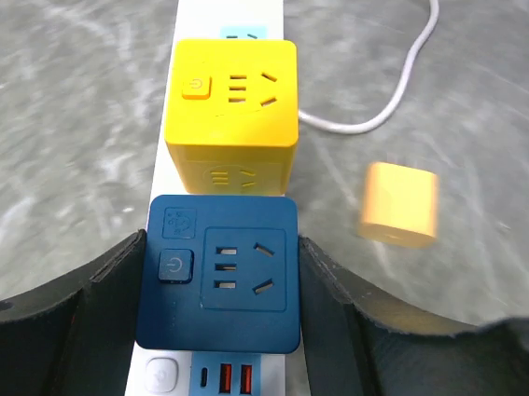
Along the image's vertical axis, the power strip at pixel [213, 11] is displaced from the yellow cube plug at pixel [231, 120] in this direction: up.
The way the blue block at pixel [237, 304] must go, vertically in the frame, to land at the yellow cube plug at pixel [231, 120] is up.
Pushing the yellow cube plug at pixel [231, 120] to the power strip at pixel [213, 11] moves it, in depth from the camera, farther
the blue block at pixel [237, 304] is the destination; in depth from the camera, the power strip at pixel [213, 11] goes closer
